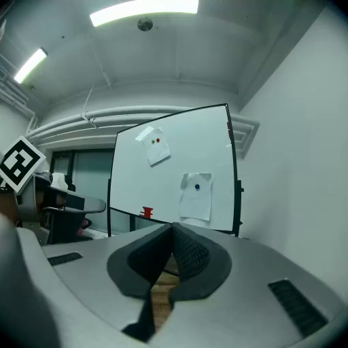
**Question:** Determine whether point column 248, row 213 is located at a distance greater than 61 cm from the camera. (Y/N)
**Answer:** Y

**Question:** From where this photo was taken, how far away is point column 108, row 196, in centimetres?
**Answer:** approx. 102.5 cm

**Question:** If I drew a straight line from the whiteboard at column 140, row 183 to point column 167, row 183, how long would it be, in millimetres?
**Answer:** approx. 262 mm

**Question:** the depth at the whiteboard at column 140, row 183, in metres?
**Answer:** approx. 0.851 m

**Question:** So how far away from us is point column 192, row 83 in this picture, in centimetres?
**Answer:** approx. 176.2 cm

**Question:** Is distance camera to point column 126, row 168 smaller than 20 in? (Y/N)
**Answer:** N

